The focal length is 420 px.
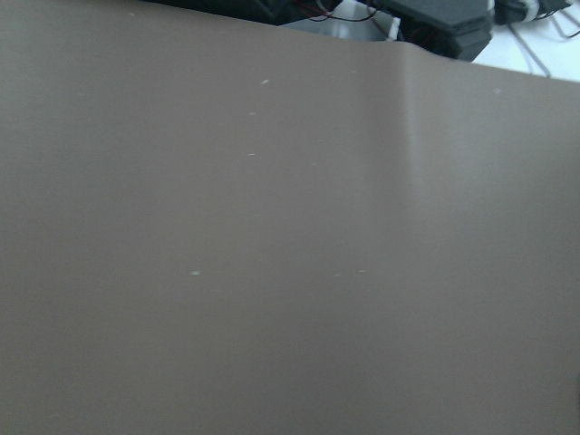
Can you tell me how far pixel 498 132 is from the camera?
0.432 metres

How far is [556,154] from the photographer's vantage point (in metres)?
0.427

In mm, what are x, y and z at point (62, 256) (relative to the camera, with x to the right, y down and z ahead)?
(-213, 34, 393)

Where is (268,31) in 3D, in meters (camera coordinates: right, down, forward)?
(-0.024, -0.205, 0.458)

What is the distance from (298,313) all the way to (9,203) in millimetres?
297

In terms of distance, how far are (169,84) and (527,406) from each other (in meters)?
0.458

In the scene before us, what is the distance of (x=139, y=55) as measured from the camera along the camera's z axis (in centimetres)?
44.8

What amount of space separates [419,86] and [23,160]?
41.0cm

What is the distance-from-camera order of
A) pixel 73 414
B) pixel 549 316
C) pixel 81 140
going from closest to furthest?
pixel 73 414, pixel 549 316, pixel 81 140

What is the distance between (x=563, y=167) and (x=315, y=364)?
0.315 m

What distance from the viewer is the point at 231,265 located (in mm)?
392

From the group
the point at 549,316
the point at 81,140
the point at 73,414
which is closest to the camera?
the point at 73,414

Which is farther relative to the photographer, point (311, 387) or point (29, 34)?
point (29, 34)

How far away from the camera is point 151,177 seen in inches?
16.28

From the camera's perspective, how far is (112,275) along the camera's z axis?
0.389m

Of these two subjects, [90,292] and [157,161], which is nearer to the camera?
[90,292]

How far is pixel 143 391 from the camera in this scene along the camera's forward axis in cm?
36.4

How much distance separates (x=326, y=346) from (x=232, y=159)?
0.657 ft

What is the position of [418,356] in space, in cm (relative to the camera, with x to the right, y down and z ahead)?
(11.4, 12.2, 37.5)

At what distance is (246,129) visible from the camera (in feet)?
1.404

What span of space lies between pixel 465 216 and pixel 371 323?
0.139m

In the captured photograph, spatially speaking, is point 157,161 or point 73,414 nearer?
point 73,414

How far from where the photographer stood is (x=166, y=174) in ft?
1.359
